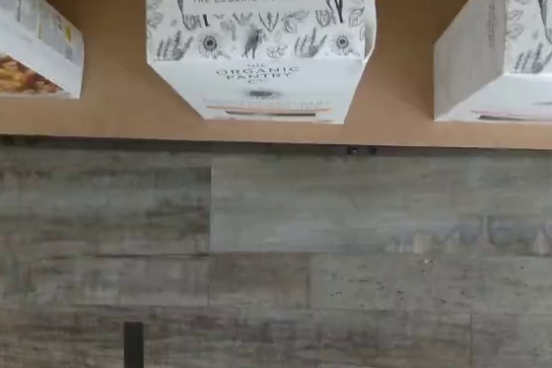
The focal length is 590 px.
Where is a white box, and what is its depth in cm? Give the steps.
Pixel: (257, 36)
Edges: (147, 38), (375, 38)
Span in pixels = 375 − 147 = 228 px
Actual span ≈ 12.2 cm
Distance = focal length × actual span ÷ span in pixels = 590 × 12.2 ÷ 228 = 31.6 cm
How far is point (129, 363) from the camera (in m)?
0.570
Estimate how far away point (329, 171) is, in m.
0.571
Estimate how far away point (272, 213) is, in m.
0.571
